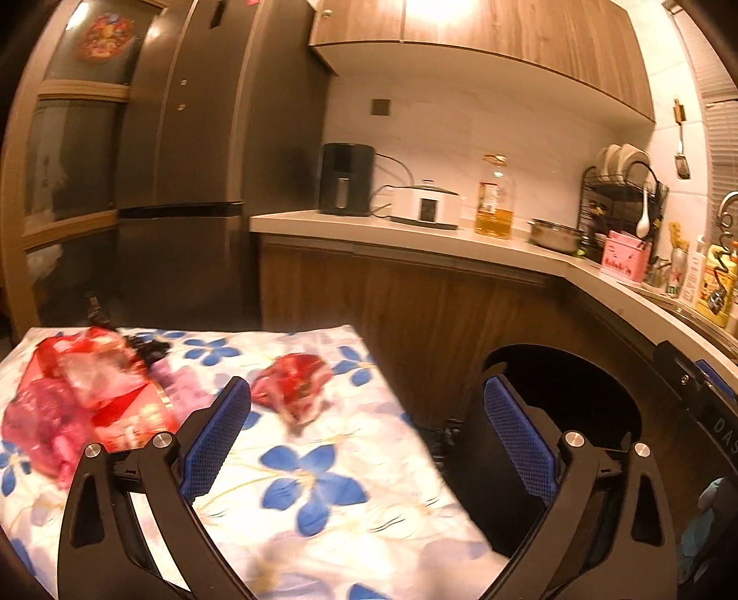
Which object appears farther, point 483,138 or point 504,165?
point 483,138

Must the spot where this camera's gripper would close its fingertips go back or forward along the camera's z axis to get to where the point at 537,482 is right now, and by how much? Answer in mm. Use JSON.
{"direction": "back", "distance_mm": 71}

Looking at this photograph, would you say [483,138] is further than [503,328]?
Yes

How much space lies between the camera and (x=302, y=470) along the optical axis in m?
0.226

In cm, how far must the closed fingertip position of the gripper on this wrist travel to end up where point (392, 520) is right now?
16.0

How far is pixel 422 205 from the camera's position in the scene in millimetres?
953

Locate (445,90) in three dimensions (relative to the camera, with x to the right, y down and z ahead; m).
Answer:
(0.372, -1.003, 1.041)

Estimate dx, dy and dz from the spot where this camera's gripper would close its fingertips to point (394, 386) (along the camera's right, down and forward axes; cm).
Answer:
(9.4, 25.5, 81.8)

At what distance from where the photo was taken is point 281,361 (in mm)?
304

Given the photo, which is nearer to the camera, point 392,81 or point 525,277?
point 525,277

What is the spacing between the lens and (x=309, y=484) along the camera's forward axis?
0.695 feet

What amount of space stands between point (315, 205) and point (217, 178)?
2.147 feet

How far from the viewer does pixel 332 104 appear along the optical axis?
116.7 centimetres

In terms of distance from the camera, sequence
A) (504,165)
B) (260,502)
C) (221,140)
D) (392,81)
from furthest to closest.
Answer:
(392,81) → (504,165) → (221,140) → (260,502)

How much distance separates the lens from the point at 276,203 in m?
0.970

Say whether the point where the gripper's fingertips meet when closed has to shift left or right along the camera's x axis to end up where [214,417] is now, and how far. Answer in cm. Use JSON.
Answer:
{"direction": "left", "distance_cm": 5.0}

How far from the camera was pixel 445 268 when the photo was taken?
2.580ft

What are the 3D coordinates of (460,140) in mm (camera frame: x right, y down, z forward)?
(432, -746, 1119)

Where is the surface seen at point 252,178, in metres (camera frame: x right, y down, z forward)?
(-0.364, -0.391, 0.791)

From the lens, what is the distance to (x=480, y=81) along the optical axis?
0.942m

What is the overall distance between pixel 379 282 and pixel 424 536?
71.1cm

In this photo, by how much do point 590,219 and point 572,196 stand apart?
0.144m

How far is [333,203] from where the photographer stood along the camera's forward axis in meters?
1.046

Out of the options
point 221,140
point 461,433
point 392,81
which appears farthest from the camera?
point 392,81

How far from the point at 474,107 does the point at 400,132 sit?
0.392 meters

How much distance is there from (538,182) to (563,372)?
1.147 meters

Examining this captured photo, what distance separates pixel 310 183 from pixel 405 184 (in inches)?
17.21
